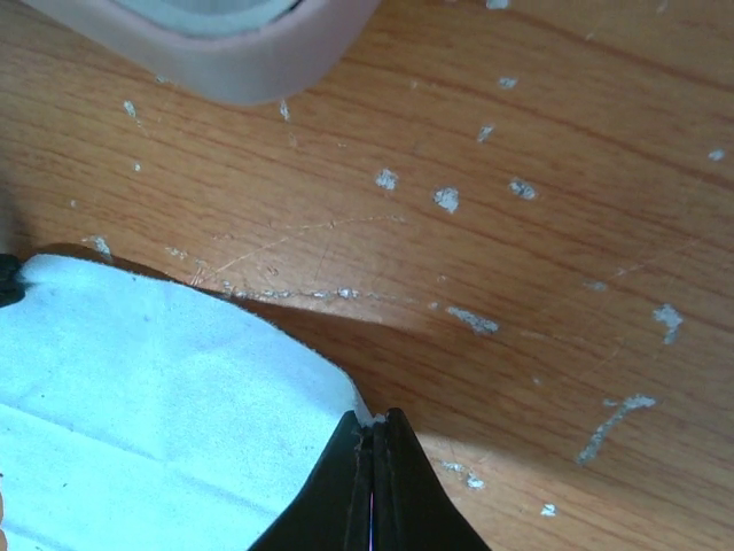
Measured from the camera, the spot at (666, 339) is 3 inches away.
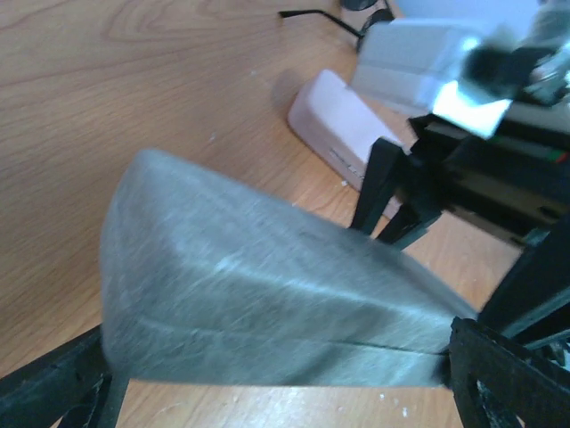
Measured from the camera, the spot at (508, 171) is 5 inches away.
